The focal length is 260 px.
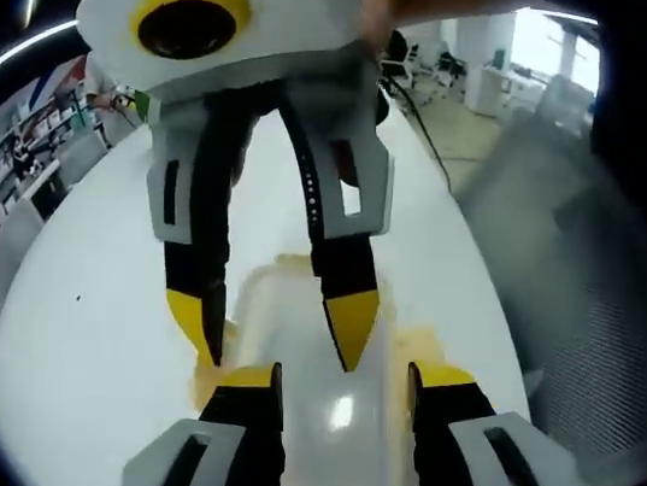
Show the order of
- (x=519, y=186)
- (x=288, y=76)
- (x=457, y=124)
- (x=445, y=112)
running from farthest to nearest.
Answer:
(x=445, y=112) > (x=457, y=124) > (x=519, y=186) > (x=288, y=76)

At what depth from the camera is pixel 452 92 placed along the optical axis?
10.622 feet

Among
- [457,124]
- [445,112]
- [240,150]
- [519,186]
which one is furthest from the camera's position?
[445,112]

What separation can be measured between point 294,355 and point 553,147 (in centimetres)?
37.2

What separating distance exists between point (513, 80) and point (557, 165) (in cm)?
307.2

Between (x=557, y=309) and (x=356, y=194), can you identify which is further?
(x=356, y=194)

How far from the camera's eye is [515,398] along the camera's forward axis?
0.482ft

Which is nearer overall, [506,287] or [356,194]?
[506,287]

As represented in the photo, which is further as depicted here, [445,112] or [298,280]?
[445,112]

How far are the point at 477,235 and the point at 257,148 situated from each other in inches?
17.53

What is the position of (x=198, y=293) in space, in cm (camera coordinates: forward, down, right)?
(10.0, 2.2, -5.5)

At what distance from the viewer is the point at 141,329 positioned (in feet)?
0.755

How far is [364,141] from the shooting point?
0.083m

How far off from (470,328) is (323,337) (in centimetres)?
14.1

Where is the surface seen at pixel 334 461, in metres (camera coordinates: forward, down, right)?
(0.142, 0.167, 0.004)

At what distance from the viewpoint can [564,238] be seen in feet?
0.622

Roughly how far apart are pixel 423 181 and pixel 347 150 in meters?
0.328

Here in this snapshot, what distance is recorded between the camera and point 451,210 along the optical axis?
321mm

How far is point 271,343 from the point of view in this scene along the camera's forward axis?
219mm

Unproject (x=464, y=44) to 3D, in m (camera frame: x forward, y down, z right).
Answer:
(2.428, -2.929, 1.971)

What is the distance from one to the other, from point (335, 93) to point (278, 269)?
0.222 m

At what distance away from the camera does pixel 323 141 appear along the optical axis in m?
0.084

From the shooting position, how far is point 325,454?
0.483ft
